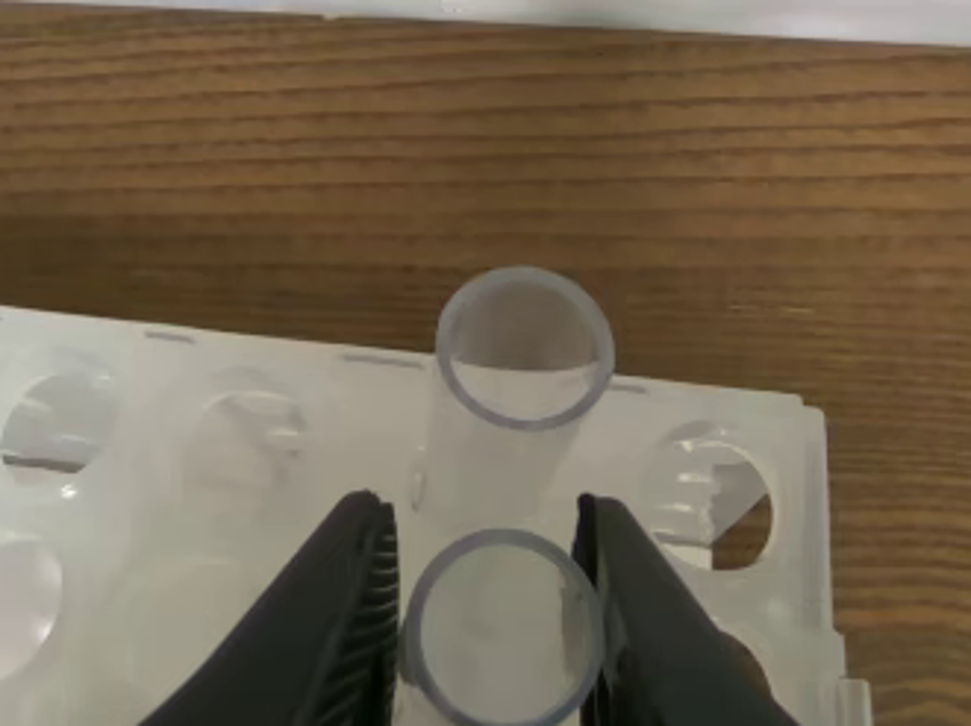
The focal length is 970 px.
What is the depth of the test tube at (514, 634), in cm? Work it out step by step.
Actual span ≈ 1.6 cm
Edge pixels: (407, 634), (601, 634)
Span in pixels = 601 - 407 = 194 px
Distance from the camera = focal length · actual span / span in pixels = 970 · 1.6 / 194 = 8.0 cm
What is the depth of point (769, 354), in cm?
23.6
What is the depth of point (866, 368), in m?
0.234
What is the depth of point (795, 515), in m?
0.125
